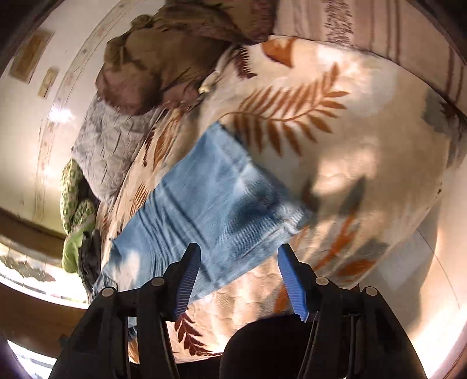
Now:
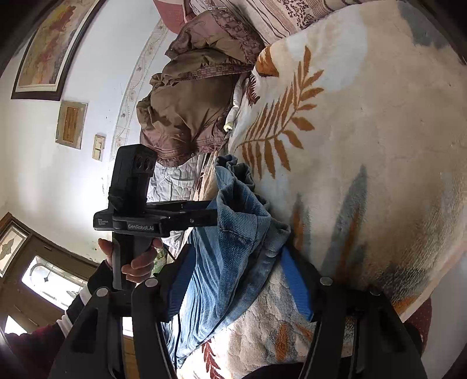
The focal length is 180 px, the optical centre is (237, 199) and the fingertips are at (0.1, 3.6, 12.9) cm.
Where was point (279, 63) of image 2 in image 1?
[301, 59]
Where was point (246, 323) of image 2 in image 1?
[244, 284]
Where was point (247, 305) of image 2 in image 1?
[251, 268]
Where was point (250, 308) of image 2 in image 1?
[252, 270]
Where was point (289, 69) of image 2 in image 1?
[311, 70]
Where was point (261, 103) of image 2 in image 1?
[261, 82]
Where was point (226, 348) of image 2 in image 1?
[213, 312]
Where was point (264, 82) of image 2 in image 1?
[270, 64]
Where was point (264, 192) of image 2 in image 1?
[267, 165]
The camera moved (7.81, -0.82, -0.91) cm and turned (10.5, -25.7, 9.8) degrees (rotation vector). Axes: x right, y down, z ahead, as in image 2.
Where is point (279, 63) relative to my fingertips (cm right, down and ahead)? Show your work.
Same point in image 1: (301, 59)
Lens distortion: significant, but it mostly cancels in the depth
Corrected for the turn = (301, 59) rotated by (-10.5, 25.7, -9.8) degrees = (369, 62)
Disparity in x = 369 - 279 = 90 px
Pixels from centre = 369 - 237 = 132 px
Depth = (focal length * move right - pixels from centre * move ahead) / disparity = (180 * 7.81 - 132 * (-0.91)) / 90 = (1405.8 - (-120.12)) / 90 = 1525.92 / 90 = 17.0 cm
Right of the camera: about 5.3 cm
Down from the camera: about -16.9 cm
From the fingertips = (right, down, depth) - fingertips = (5.3, -16.9, 17.0) - (0.1, 3.6, 12.9) = (5.2, -20.5, 4.1) cm
Between the fingers? no
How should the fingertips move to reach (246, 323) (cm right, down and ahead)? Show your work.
Same point in image 1: (244, 284)
Lens distortion: significant, but it mostly cancels in the depth
Corrected for the turn = (244, 284) rotated by (-10.5, 25.7, -9.8) degrees = (363, 337)
Disparity in x = 363 - 246 = 117 px
Pixels from centre = 363 - 237 = 126 px
Depth = (focal length * move right - pixels from centre * move ahead) / disparity = (180 * 7.81 - 126 * (-0.91)) / 117 = (1405.8 - (-114.66)) / 117 = 1520.46 / 117 = 13.0 cm
Right of the camera: about 0.8 cm
Down from the camera: about 10.8 cm
From the fingertips = (right, down, depth) - fingertips = (0.8, 10.8, 13.0) - (0.1, 3.6, 12.9) = (0.7, 7.2, 0.1) cm
Between the fingers? no
